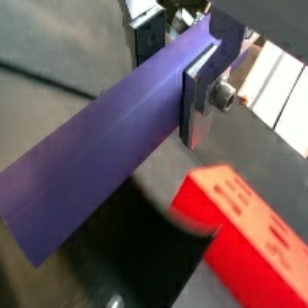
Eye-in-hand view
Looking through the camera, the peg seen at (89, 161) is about 4 inches away.
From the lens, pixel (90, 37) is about 17 inches away.
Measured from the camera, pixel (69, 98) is 15 inches away.
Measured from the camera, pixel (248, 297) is 10 inches away.
